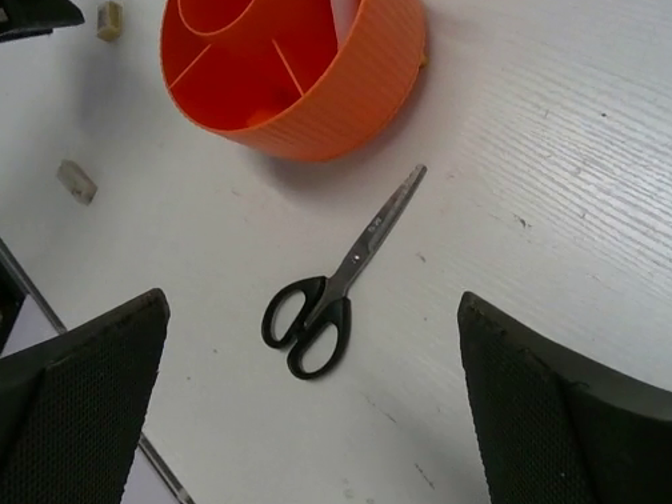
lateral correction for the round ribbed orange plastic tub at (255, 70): left
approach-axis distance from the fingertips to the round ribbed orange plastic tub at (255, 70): 0.183 meters
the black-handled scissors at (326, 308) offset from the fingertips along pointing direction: 0.100 meters
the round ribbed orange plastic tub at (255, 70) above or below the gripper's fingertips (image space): above
